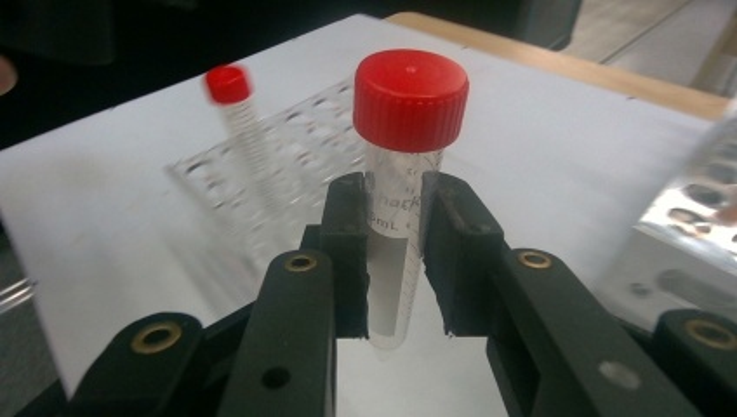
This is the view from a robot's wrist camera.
[request] what depth is the red-capped tube at pixel <400, 174> at
(Unit: millimeters) Reply in plain English.
[reply] The red-capped tube at pixel <400, 174> sits about 69 millimetres away.
